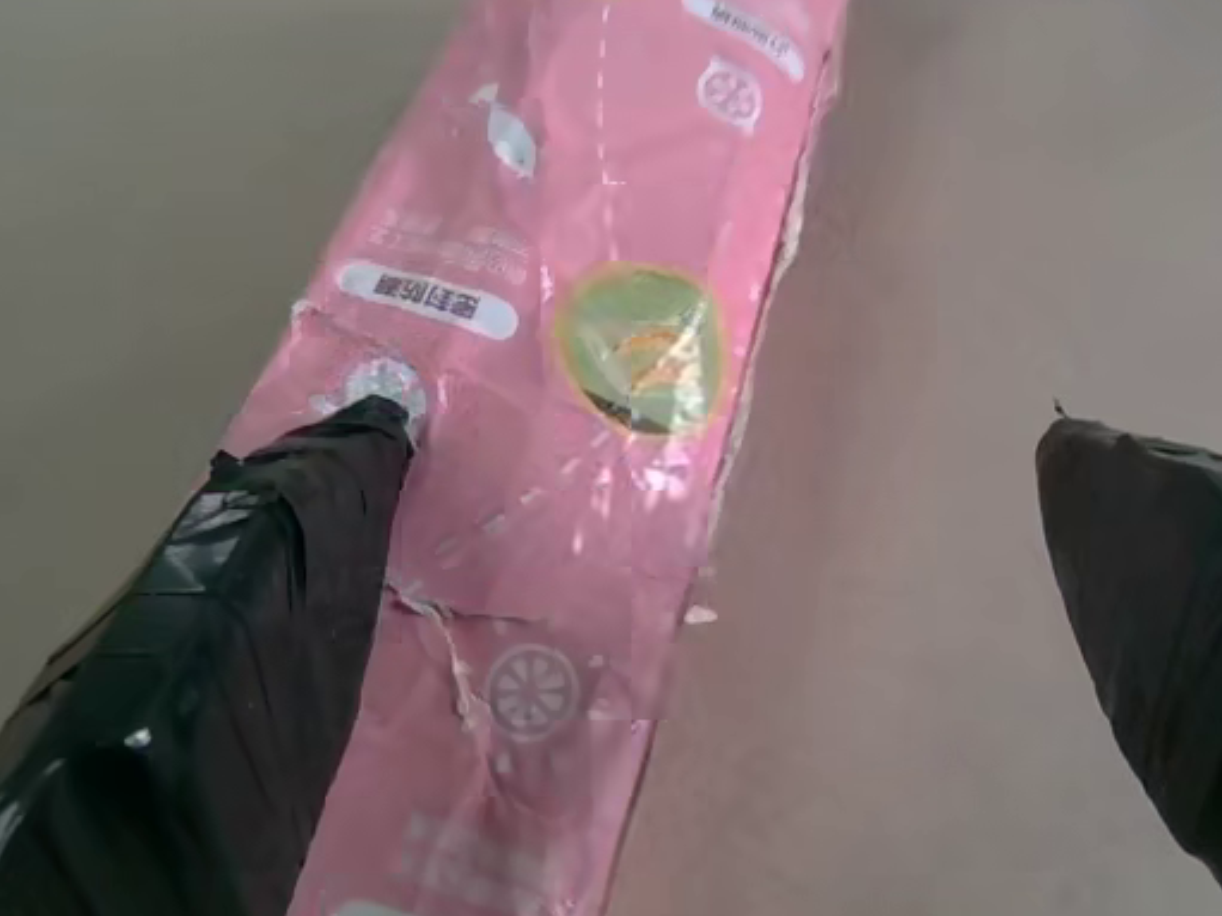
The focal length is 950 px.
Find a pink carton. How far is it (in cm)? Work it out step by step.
Location: (553, 257)
Endpoints: (299, 303), (736, 428)
Size in the image = sqrt((736 - 299)^2 + (428 - 303)^2) = 455 px
True size: about 5.3 cm
Depth = focal length * true size / size in the image = 950 * 5.3 / 455 = 11.1 cm
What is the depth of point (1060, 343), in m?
0.161
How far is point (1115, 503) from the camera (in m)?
0.084
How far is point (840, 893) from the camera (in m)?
0.124
